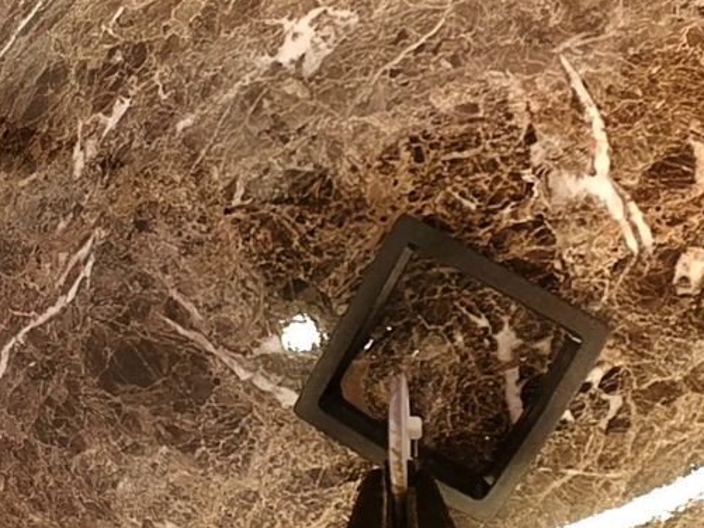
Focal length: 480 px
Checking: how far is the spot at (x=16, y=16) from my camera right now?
22.4 cm
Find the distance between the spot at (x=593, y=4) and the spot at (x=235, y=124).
14.0 cm
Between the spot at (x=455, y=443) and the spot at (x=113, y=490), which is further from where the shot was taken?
the spot at (x=113, y=490)
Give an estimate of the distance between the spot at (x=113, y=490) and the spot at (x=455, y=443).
15.3 cm
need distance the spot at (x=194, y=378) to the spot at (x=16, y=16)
25.3 cm
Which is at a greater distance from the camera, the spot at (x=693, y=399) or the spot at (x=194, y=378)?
the spot at (x=194, y=378)
